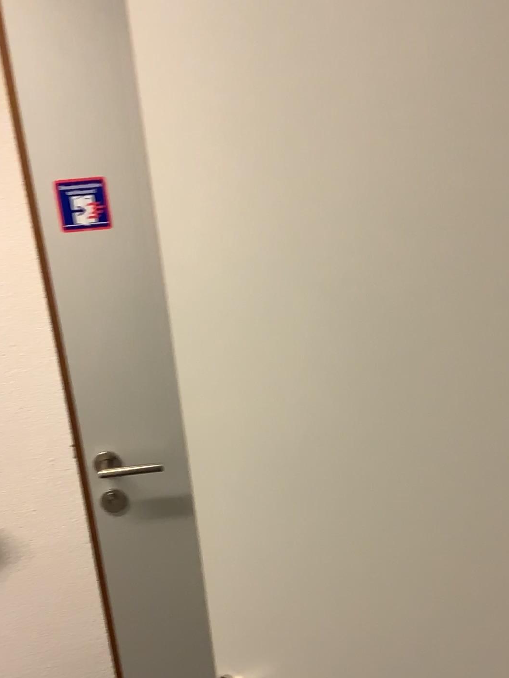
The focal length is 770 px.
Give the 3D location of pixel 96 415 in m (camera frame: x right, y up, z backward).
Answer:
(-0.31, -0.15, -1.54)

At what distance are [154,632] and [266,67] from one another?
1402 millimetres

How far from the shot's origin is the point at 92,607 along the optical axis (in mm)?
1944

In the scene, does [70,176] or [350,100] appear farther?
[70,176]

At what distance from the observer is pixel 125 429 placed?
1554 mm

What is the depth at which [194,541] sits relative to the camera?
1634mm

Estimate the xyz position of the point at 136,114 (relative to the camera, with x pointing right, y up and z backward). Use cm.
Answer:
(-21, 40, -140)

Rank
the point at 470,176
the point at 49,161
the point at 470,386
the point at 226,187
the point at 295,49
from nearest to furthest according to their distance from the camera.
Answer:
the point at 470,176, the point at 470,386, the point at 295,49, the point at 226,187, the point at 49,161

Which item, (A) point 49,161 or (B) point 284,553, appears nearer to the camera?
(B) point 284,553

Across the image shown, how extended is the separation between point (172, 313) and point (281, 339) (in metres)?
0.16

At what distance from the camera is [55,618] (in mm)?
1943

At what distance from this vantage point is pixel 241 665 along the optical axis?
2.78 feet

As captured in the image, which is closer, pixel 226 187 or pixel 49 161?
pixel 226 187

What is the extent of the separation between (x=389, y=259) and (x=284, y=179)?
0.12 metres

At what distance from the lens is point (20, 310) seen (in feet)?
5.65

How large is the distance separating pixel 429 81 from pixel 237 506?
1.49 feet

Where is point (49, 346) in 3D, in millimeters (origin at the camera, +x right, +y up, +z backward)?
(-456, -17, -1728)

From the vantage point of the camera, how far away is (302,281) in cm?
61

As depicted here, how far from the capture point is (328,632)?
693 millimetres

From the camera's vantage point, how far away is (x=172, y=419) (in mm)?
1567

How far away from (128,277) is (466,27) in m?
1.09

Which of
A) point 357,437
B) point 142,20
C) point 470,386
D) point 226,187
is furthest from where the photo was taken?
point 142,20

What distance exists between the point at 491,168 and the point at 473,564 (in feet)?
0.88
